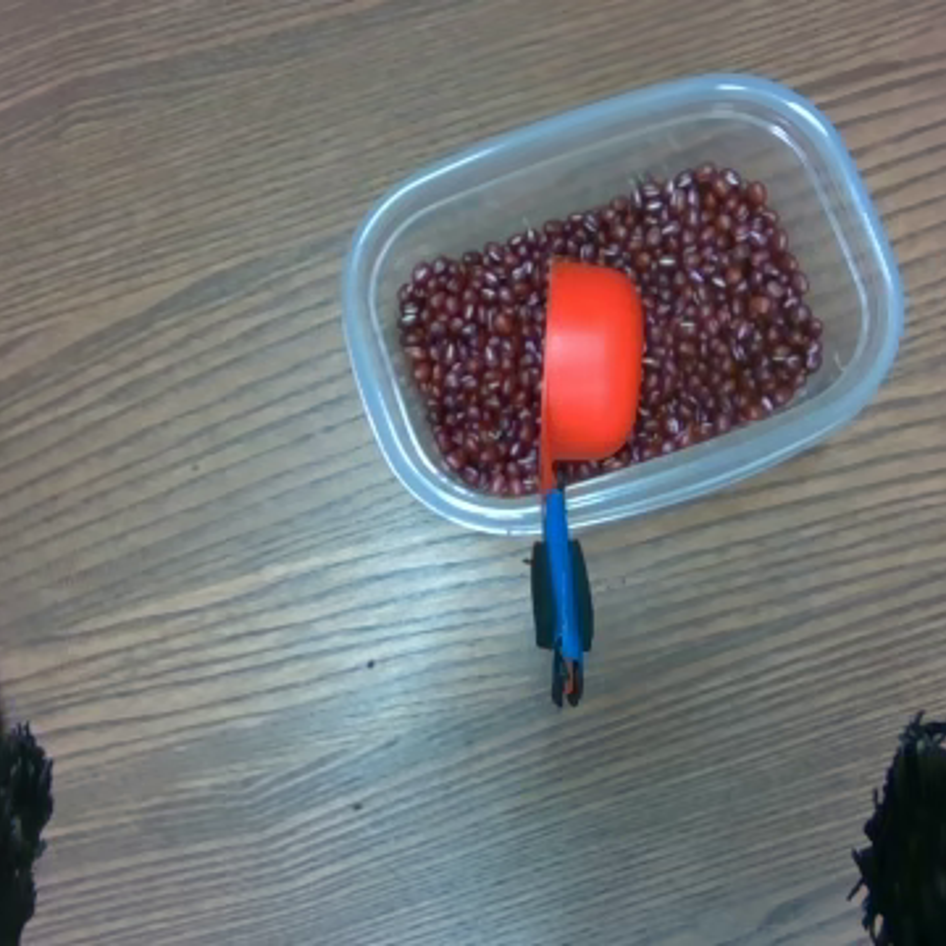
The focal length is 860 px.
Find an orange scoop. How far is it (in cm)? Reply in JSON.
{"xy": [592, 332], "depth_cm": 25.0}
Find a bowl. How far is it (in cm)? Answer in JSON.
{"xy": [545, 172], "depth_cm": 27.1}
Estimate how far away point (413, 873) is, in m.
0.306
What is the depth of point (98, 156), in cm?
34.9
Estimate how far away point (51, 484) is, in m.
0.333
